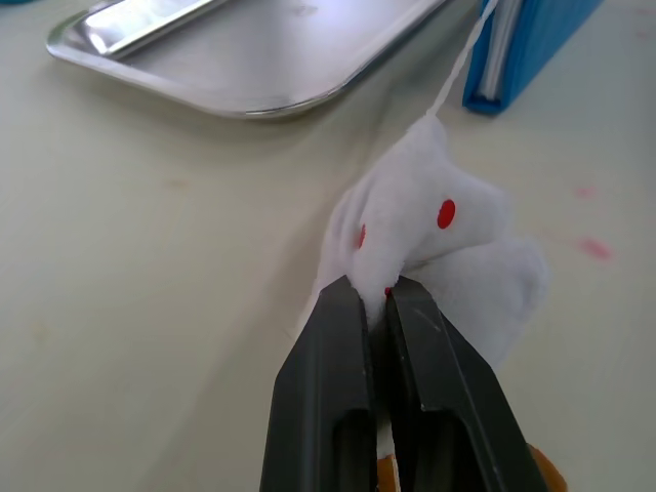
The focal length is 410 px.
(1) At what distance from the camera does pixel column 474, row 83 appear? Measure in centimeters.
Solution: 19.0cm
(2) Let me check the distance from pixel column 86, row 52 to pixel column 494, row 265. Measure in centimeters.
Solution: 28.8cm
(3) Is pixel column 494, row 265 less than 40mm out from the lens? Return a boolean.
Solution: false
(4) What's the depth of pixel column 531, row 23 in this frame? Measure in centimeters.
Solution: 17.0cm
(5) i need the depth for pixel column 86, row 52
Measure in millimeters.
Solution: 259mm
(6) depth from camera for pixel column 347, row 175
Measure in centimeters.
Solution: 17.3cm
